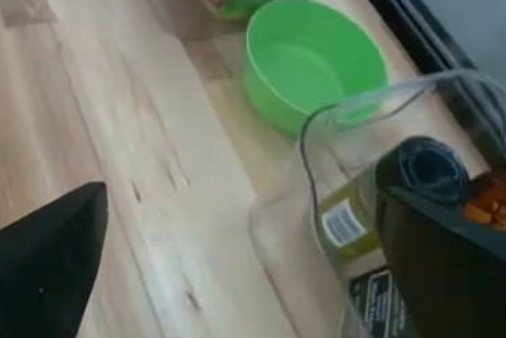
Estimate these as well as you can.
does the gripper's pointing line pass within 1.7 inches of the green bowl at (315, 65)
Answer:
no
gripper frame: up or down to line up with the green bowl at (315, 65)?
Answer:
down
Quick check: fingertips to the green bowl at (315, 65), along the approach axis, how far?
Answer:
about 11.9 inches
